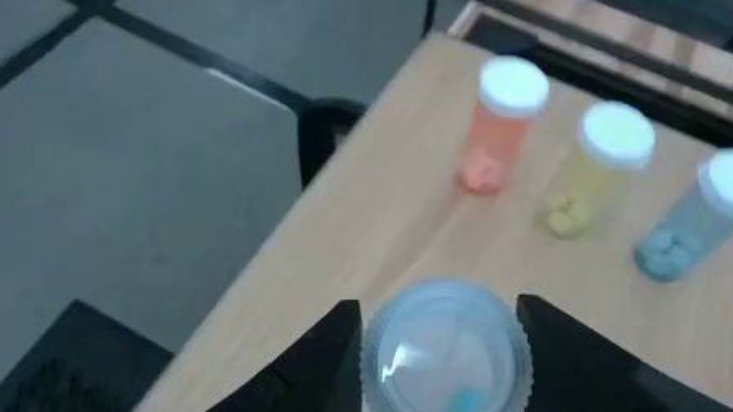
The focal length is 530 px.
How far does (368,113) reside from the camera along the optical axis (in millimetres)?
264

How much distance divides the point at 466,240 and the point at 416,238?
2.2 cm

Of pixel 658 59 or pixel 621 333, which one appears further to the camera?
pixel 658 59

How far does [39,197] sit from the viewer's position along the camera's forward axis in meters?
1.25

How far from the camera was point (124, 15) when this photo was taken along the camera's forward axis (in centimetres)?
159.5

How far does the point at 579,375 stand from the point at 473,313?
0.03 metres

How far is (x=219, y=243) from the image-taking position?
46.93 inches

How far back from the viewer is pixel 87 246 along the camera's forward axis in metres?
1.19

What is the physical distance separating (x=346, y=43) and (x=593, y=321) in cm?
145.0

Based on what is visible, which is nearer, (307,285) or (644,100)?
(307,285)

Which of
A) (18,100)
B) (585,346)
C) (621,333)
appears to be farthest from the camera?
(18,100)

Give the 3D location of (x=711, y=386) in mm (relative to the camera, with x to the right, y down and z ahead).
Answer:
(135, 71, 197)

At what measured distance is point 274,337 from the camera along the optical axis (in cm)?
20.2

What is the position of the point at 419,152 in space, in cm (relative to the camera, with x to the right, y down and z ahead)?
(2.5, -2.5, 25.2)

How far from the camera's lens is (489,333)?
3.66 inches

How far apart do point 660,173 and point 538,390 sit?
0.21 meters

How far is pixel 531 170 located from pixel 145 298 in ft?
3.44

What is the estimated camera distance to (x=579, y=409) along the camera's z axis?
0.230 ft

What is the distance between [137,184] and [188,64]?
40.9 centimetres

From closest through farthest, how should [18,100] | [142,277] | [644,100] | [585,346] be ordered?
[585,346], [644,100], [142,277], [18,100]

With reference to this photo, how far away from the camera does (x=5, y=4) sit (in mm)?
1606

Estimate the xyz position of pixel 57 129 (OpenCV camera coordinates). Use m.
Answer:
(-0.775, -0.191, 1.357)

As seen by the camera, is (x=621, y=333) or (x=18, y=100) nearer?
(x=621, y=333)
